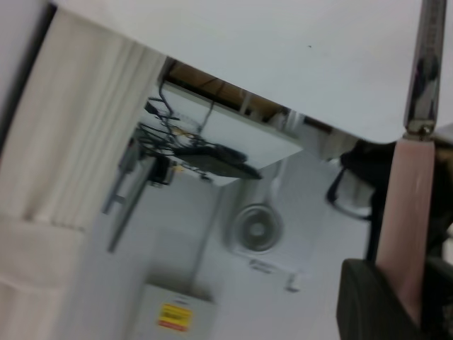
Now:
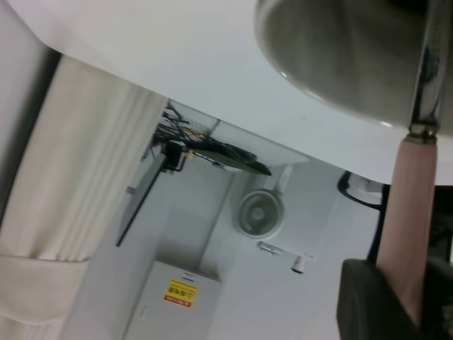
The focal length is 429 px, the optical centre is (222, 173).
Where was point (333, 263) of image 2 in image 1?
[327, 278]
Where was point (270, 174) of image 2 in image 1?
[262, 178]
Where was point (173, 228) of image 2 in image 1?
[163, 250]
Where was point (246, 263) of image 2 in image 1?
[239, 282]
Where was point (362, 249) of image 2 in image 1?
hidden
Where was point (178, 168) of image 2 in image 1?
[165, 182]
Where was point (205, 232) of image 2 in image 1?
[196, 253]
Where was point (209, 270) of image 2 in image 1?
[202, 292]
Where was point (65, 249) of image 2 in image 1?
[60, 213]
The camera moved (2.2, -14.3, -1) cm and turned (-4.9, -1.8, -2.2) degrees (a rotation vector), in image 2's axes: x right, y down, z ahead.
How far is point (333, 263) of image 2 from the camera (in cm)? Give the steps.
Same point in image 1: (327, 278)
Lens distortion: small
Without the rotation = (327, 278) rotated by (4.9, 1.8, 2.2) degrees = (336, 245)
Shift in y = 245 - 263 = -18 px
Pixels from centre = 245 - 173 = 72 px
Depth = (focal length * move down - pixels from centre * move ahead) / shift = (429 * (-14.3) - 72 * (-1)) / (-18) = (-6134.7 - (-72)) / (-18) = -6062.7 / (-18) = 336.8 cm
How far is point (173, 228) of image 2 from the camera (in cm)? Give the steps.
Same point in image 1: (163, 250)
Lens distortion: small
Without the rotation = (163, 250) rotated by (4.9, 1.8, 2.2) degrees = (175, 210)
Shift in y = 210 - 228 = -18 px
Pixels from centre = 210 - 173 = 37 px
Depth = (focal length * move down - pixels from centre * move ahead) / shift = (429 * (-14.3) - 37 * (-1)) / (-18) = (-6134.7 - (-37)) / (-18) = -6097.7 / (-18) = 338.8 cm
